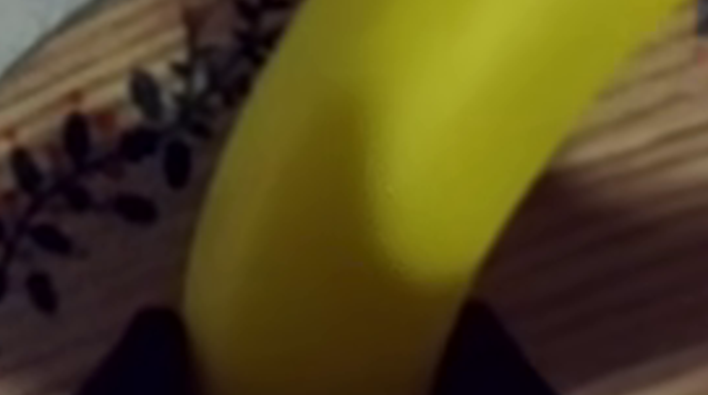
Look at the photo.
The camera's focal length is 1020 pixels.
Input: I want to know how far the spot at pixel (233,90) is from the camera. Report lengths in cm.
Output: Approximately 15.5 cm.
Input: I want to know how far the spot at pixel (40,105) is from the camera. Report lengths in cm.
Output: Approximately 15.8 cm.
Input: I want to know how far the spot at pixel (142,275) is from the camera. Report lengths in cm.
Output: Approximately 16.5 cm.
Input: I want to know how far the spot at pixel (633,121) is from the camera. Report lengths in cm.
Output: Approximately 15.5 cm.
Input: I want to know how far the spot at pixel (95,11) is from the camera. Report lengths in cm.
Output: Approximately 15.3 cm.
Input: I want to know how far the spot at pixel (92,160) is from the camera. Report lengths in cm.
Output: Approximately 16.0 cm.
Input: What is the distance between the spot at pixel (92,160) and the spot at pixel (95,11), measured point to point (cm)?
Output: I get 2.4 cm.
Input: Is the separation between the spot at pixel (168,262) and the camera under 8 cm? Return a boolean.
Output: False
